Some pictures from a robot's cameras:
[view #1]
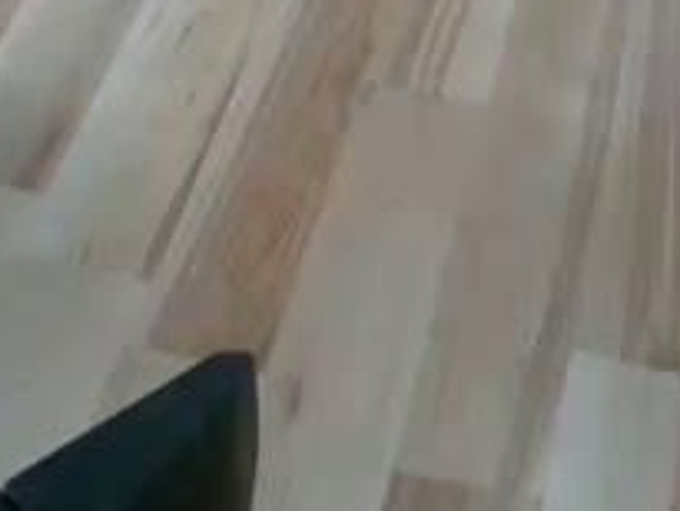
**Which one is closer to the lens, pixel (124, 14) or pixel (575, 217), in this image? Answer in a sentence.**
Pixel (575, 217) is nearer.

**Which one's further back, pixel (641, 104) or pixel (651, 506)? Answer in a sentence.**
Pixel (641, 104) lies farther out.

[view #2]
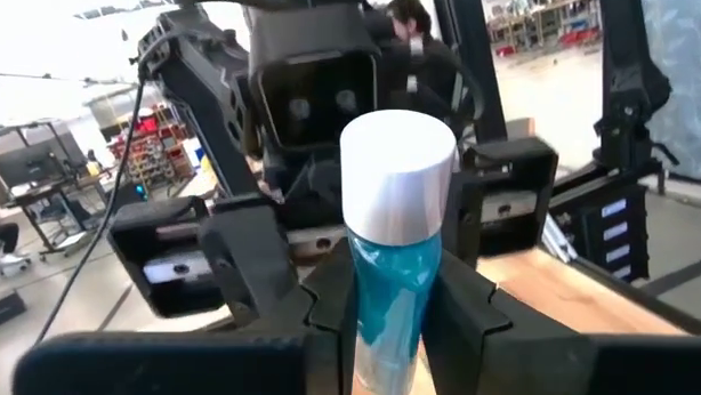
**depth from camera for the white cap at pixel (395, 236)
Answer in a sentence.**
I'd estimate 0.071 m.

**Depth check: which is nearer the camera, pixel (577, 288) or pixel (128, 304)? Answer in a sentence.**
Pixel (577, 288) is closer.

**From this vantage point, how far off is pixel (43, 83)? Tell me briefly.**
Roughly 4.039 m.

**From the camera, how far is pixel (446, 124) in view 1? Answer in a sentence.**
I'd say 0.371 m.

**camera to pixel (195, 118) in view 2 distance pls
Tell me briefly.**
0.454 m.

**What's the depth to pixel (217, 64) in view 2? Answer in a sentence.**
The depth is 0.306 m.

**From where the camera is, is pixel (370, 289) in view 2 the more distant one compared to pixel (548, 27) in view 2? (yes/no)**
no

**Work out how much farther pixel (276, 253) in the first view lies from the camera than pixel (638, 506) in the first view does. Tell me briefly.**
Close to 0.049 m.

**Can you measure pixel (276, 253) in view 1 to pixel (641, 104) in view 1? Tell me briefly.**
Around 0.139 m.

